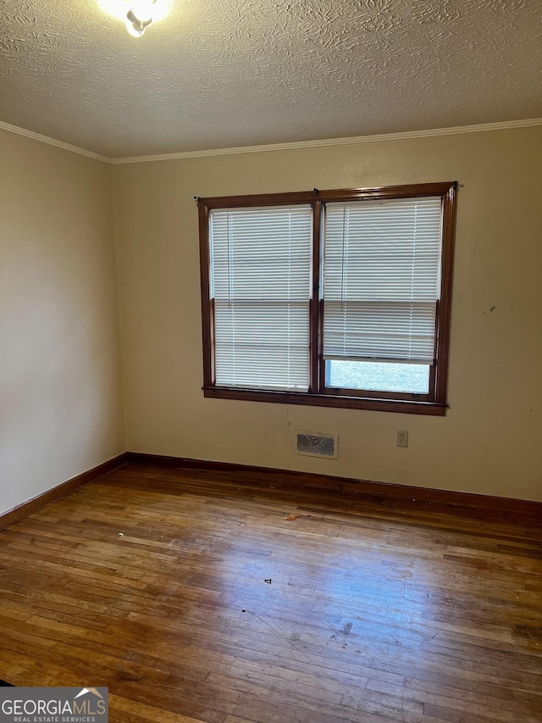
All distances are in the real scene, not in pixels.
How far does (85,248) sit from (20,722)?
3.04 metres

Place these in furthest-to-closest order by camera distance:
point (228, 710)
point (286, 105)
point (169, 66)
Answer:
point (286, 105) → point (169, 66) → point (228, 710)

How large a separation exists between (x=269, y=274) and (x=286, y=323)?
0.41 meters

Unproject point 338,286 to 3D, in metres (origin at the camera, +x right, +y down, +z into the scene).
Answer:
(0.51, -0.56, 3.52)

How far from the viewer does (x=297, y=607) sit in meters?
2.33

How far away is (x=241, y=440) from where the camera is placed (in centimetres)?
393

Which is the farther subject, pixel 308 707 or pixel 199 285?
pixel 199 285

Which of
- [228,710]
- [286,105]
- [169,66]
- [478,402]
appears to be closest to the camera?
[228,710]

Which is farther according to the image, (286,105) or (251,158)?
(251,158)

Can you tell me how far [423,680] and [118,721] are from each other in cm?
118

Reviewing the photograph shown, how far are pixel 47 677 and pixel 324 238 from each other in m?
3.02

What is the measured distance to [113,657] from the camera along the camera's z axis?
2.01 metres

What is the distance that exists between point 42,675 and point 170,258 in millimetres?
2919

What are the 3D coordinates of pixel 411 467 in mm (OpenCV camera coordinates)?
(1048, 792, 3508)

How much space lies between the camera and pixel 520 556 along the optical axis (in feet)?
9.02

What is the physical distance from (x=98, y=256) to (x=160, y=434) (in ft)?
5.29

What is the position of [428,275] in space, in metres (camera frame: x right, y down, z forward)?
(1.11, -0.60, 3.30)

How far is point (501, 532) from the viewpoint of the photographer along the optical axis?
302cm

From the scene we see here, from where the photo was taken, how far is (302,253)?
141 inches

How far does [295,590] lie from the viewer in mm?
2459

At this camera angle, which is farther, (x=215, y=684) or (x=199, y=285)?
(x=199, y=285)

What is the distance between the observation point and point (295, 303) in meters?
3.64

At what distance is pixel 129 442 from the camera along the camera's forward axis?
431cm
